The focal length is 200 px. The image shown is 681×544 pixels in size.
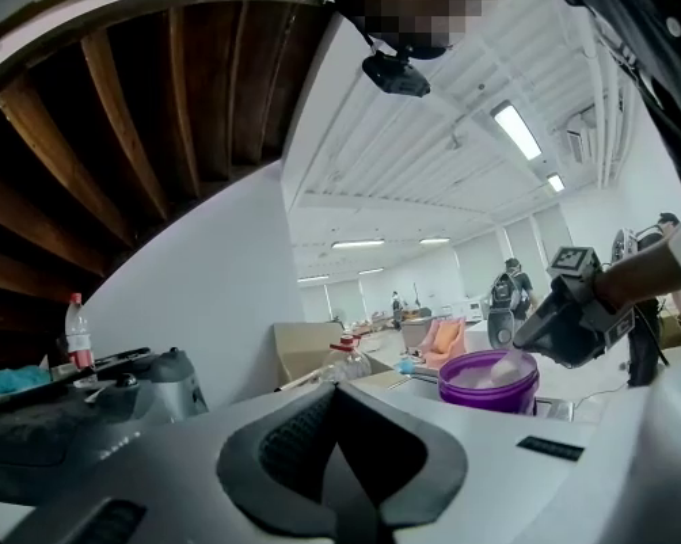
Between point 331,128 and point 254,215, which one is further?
point 254,215

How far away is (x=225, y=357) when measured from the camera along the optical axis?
3.917 feet

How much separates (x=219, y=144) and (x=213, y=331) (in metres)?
1.194

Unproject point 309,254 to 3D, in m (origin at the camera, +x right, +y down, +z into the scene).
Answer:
(-0.603, -0.352, 4.019)

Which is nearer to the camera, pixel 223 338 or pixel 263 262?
pixel 223 338

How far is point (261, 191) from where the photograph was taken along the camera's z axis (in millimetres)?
1573

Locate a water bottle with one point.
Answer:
(78, 331)

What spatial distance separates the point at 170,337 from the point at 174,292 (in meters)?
0.292

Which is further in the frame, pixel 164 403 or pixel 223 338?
pixel 223 338

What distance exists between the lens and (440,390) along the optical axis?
283 mm

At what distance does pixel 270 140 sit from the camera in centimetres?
146.5

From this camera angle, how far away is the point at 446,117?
1352 mm

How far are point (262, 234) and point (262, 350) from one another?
874 mm

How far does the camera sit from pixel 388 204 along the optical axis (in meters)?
3.165

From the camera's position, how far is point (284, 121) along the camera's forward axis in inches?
52.09

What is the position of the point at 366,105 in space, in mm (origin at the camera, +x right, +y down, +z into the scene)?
(219, -1358, 1415)

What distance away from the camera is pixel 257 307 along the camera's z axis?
138.2 centimetres

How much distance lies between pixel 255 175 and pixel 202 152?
1.801 feet
